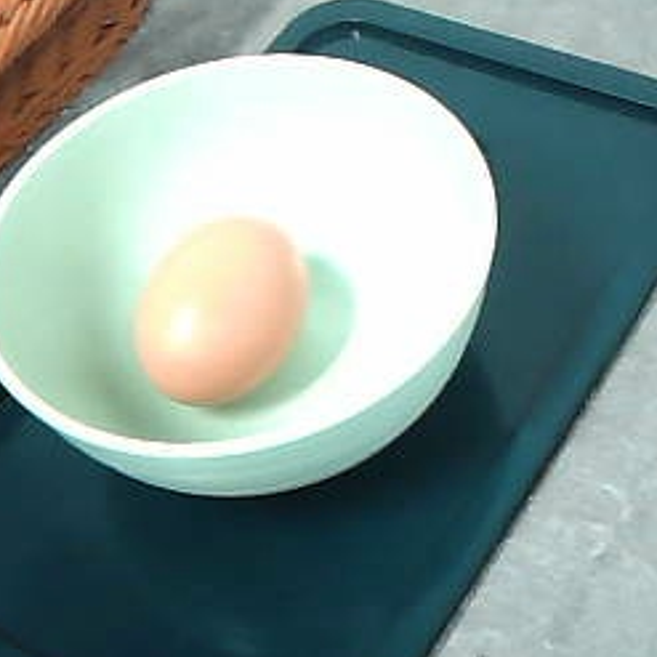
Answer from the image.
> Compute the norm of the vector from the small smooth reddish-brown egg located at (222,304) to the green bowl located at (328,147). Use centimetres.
Looks like 5.7 cm.
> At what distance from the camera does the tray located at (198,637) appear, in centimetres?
31.2 cm from the camera.
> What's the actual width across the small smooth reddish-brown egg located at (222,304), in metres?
Probably around 0.046 m.
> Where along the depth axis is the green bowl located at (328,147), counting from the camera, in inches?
Close to 13.3 in.
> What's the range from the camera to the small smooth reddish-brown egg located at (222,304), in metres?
I'd estimate 0.322 m.
